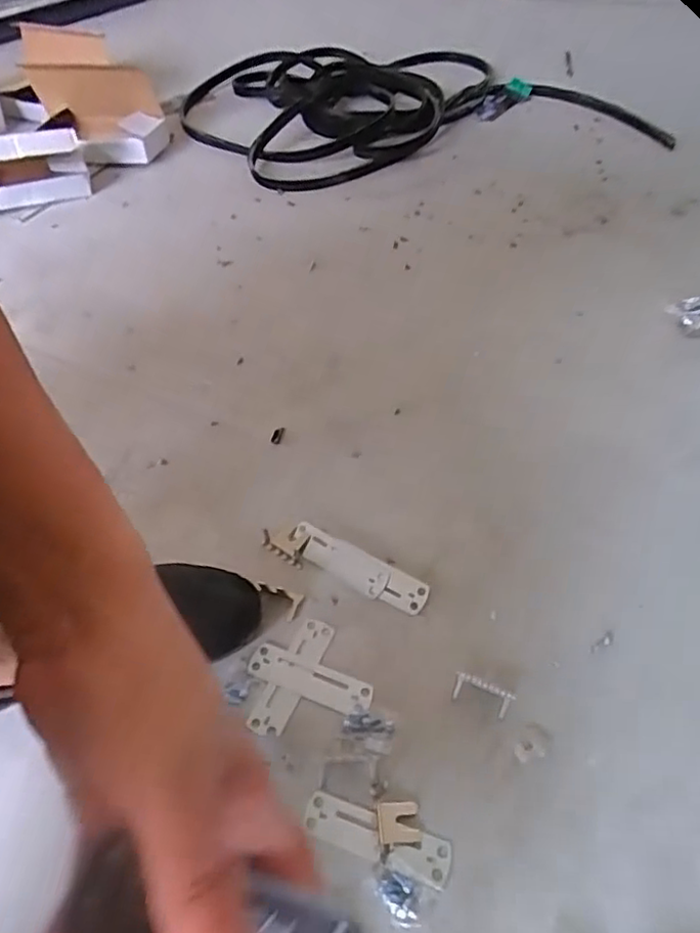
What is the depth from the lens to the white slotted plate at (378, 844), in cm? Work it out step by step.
Opposite edges: (310, 798), (452, 858)
Actual size parallel to the image plane ≈ 9.9 cm
Size in the image = √((452 − 310)² + (858 − 798)²) = 154 px
Focal length ≈ 630 px
Depth = focal length × actual size / size in the image = 630 × 9.9 / 154 = 40.5 cm
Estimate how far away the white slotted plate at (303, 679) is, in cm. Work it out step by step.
Opposite edges: (251, 656), (370, 706)
Actual size parallel to the image plane ≈ 9.6 cm
Size in the image = √((370 − 251)² + (706 − 656)²) = 129 px
Depth = focal length × actual size / size in the image = 630 × 9.6 / 129 = 46.9 cm
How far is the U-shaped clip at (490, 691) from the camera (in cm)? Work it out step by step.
Opposite edges: (454, 683), (509, 707)
Actual size parallel to the image plane ≈ 4.3 cm
Size in the image = √((509 − 454)² + (707 − 683)²) = 60 px
Depth = focal length × actual size / size in the image = 630 × 4.3 / 60 = 45.1 cm
